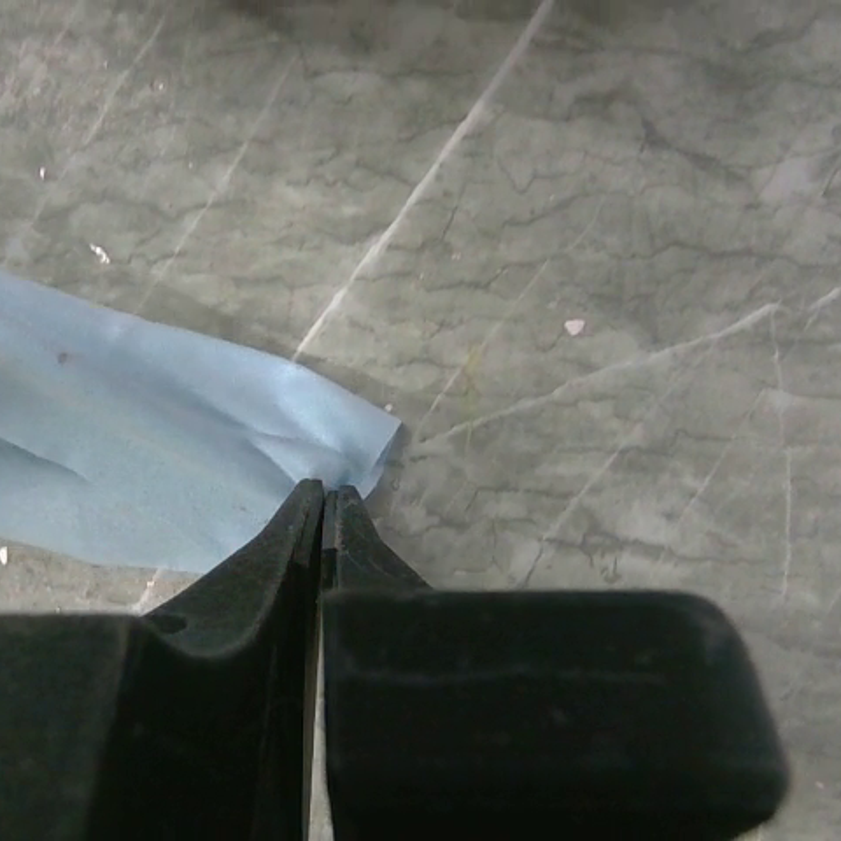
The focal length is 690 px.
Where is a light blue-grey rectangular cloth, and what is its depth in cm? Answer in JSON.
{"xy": [23, 412], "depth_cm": 15.8}
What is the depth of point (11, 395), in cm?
15.7
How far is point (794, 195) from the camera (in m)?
0.158
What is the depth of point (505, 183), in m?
0.162
